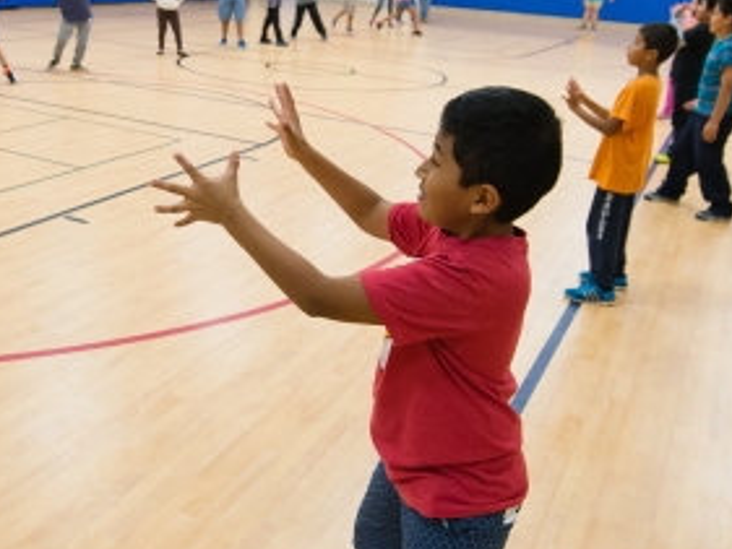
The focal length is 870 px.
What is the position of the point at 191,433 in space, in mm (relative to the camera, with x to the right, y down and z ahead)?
(-703, 615, 3351)

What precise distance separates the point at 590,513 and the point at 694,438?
83 cm

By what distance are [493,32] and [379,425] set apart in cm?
2121

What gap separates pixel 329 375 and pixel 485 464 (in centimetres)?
222

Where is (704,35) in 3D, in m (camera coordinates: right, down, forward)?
(2.48, -1.83, 6.92)

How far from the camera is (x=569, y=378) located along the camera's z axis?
165 inches

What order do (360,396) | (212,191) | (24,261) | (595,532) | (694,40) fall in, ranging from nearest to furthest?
1. (212,191)
2. (595,532)
3. (360,396)
4. (24,261)
5. (694,40)

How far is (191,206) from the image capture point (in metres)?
1.50

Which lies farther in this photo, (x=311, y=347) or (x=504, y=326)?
(x=311, y=347)

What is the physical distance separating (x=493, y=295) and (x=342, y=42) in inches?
629

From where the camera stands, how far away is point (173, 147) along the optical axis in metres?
7.70

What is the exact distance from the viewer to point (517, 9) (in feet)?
89.5

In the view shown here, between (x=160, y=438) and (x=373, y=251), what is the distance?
246 cm

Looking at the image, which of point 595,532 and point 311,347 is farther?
point 311,347

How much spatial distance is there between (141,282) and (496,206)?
136 inches

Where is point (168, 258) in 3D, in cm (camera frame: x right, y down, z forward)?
(-121, -10, 506)

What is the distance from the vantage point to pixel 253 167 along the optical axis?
7192mm

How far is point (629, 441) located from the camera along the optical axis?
3718 millimetres

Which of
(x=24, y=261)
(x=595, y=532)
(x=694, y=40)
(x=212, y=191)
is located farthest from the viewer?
(x=694, y=40)

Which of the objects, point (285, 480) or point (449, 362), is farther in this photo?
point (285, 480)

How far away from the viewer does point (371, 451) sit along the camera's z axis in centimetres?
337

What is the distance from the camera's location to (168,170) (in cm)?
680

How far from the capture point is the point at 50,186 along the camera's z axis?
6.20m
